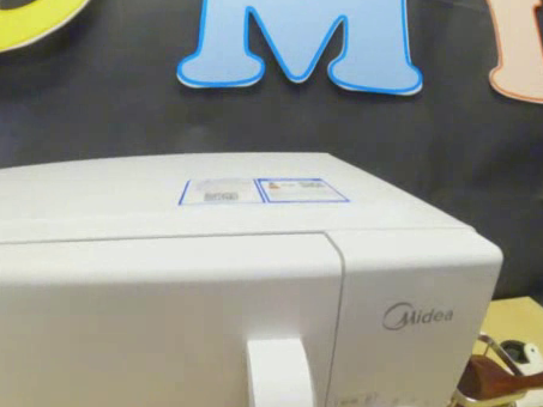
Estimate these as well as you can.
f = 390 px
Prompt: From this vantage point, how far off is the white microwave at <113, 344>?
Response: Approx. 4.9 inches.

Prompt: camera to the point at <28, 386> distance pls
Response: Approx. 4.9 inches.

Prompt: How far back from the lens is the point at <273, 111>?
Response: Approx. 20.7 inches.

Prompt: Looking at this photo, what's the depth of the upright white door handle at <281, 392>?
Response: Approx. 4.3 inches.

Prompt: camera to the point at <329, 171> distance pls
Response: Approx. 11.4 inches.

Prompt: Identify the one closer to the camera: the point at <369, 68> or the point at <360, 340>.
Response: The point at <360, 340>.

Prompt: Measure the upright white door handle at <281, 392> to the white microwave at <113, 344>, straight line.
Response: Approx. 2.6 inches.

